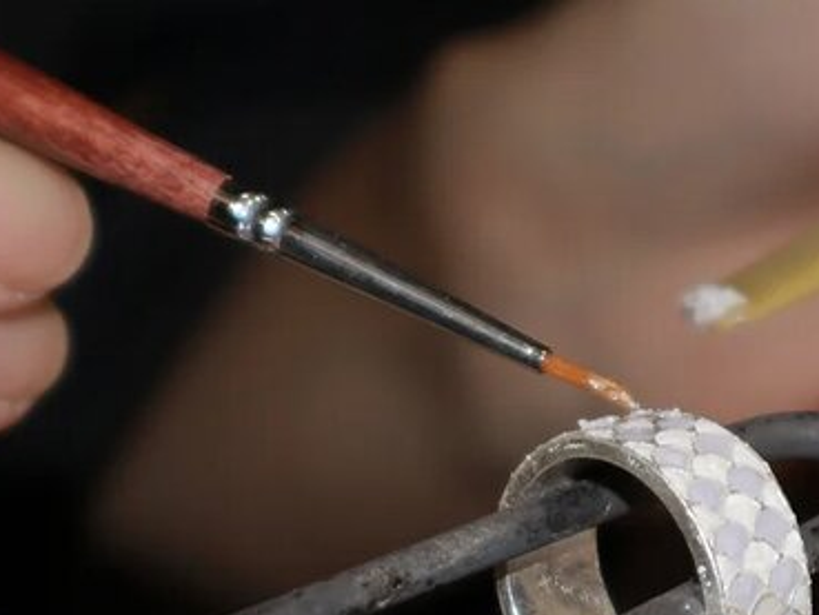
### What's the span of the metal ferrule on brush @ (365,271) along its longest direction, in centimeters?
2.5cm

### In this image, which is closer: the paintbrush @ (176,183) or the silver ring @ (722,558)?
the silver ring

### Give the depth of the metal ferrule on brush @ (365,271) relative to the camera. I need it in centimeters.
20.6cm

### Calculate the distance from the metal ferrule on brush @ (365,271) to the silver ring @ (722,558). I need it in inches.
1.5in

